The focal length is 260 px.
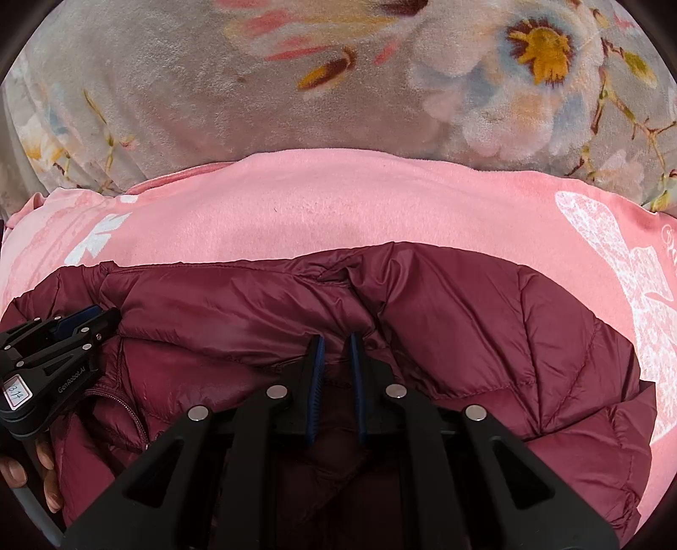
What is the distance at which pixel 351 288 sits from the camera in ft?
0.39

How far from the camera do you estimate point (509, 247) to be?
14.3 cm

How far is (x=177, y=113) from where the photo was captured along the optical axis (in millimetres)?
184

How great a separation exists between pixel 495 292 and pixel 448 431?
0.06 m

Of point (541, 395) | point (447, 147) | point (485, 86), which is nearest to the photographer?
point (541, 395)

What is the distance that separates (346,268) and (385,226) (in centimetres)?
4.9

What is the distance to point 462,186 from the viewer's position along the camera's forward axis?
0.20 meters

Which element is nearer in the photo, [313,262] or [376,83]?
[313,262]

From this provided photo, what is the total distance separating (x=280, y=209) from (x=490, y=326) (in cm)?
14.4

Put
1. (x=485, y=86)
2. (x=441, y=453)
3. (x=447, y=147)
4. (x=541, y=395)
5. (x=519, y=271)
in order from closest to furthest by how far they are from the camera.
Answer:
1. (x=441, y=453)
2. (x=541, y=395)
3. (x=519, y=271)
4. (x=485, y=86)
5. (x=447, y=147)

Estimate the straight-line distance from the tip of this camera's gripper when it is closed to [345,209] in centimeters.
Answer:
8.7

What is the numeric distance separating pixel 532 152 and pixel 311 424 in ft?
0.99

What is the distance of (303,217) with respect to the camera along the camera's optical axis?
0.539 ft

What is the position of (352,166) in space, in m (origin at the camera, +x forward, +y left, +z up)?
(0.205, -0.012, 0.091)

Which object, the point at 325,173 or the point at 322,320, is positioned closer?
the point at 322,320

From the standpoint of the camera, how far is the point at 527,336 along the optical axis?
3.38 inches

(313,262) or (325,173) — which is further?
(325,173)

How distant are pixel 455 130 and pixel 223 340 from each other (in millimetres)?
250

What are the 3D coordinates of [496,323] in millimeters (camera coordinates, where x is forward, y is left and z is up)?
(90, -64, -20)

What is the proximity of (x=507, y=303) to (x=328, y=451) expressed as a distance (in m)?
0.10

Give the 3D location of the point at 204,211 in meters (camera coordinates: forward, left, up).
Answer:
(0.184, 0.107, 0.051)

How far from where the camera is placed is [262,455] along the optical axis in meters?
0.05

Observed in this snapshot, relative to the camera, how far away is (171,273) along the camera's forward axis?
0.445 feet

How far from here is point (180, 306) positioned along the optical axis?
4.72 inches

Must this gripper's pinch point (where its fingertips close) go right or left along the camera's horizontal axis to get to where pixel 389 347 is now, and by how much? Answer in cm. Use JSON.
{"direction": "right", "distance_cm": 2.1}

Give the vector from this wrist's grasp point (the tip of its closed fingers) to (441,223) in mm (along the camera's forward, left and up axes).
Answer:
(25, -65, 69)

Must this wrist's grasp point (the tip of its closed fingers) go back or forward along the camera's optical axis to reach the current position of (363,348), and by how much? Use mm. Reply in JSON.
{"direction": "back", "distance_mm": 28}
